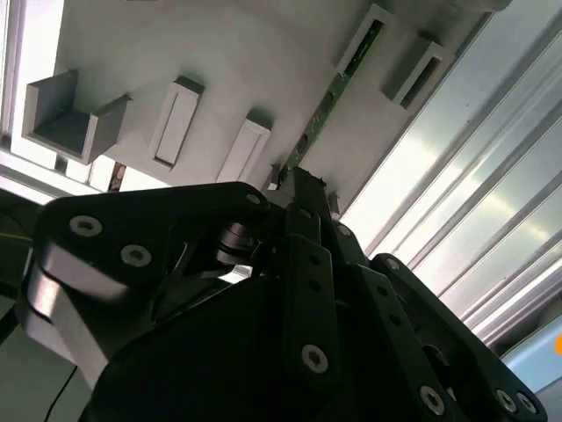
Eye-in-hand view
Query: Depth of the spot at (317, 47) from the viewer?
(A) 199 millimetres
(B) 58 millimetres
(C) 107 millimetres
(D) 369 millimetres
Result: (A) 199 millimetres
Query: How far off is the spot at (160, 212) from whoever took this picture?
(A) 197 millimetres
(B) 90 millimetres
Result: (B) 90 millimetres
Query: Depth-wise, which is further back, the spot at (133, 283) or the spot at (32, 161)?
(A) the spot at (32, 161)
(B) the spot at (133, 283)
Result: (A) the spot at (32, 161)
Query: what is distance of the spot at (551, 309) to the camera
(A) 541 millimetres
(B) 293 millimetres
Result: (B) 293 millimetres
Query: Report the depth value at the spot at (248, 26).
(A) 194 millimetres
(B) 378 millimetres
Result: (A) 194 millimetres
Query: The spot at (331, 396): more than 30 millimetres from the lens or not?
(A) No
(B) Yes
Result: (B) Yes
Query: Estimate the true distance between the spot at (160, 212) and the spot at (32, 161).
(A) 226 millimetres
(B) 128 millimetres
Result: (A) 226 millimetres
